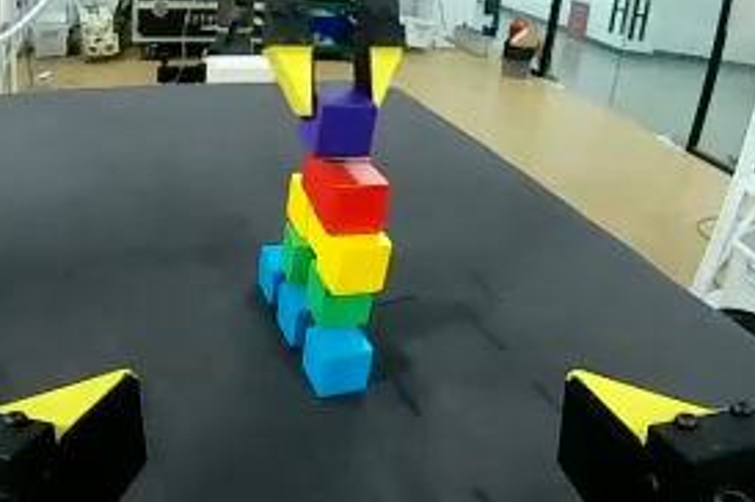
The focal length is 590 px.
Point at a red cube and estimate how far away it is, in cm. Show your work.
Position in the image: (345, 188)
Edge pixels: (345, 161), (345, 233)
Size in pixels = 233 − 161 = 72 px
Real size ≈ 3.8 cm
Distance = focal length × real size ÷ size in pixels = 590 × 3.8 ÷ 72 = 31.1 cm
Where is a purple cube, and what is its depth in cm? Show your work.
Position in the image: (340, 133)
Edge pixels: (333, 159), (343, 85)
Size in pixels = √((343 − 333)² + (159 − 85)²) = 75 px
Real size ≈ 3.9 cm
Distance = focal length × real size ÷ size in pixels = 590 × 3.9 ÷ 75 = 30.7 cm
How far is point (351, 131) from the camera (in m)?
0.299
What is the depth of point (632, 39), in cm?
383.1
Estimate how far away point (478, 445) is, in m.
0.289
